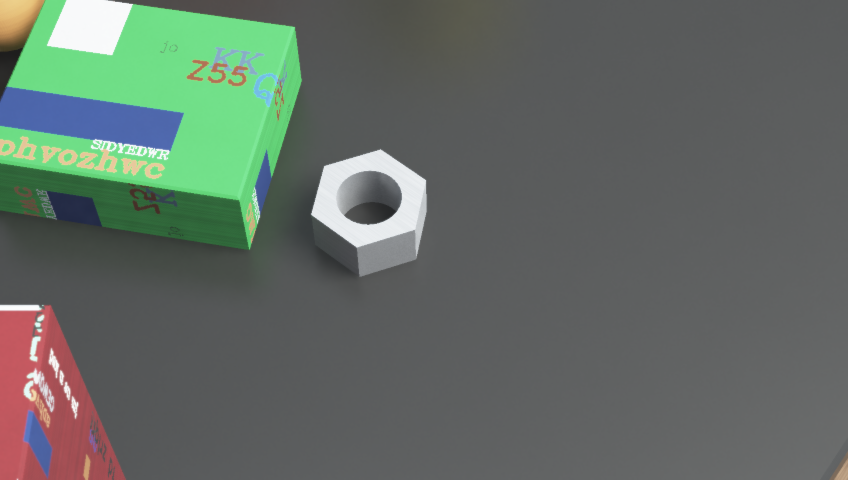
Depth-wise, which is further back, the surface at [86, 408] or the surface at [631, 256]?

surface at [631, 256]

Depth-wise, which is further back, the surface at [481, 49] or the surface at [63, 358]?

surface at [481, 49]

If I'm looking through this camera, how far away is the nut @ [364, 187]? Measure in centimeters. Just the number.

46.7

